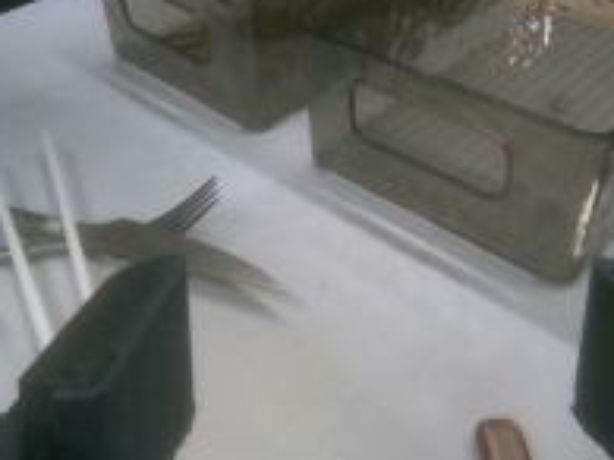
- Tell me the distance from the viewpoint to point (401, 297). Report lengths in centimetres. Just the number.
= 29.0
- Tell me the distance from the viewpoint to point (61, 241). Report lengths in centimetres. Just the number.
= 32.8
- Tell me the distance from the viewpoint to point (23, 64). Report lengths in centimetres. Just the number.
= 47.7
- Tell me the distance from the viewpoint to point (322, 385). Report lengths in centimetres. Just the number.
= 25.9
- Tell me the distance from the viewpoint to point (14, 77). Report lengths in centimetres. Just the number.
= 46.5
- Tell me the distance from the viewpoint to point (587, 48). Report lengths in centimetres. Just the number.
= 44.0
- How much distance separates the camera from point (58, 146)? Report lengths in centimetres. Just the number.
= 39.6
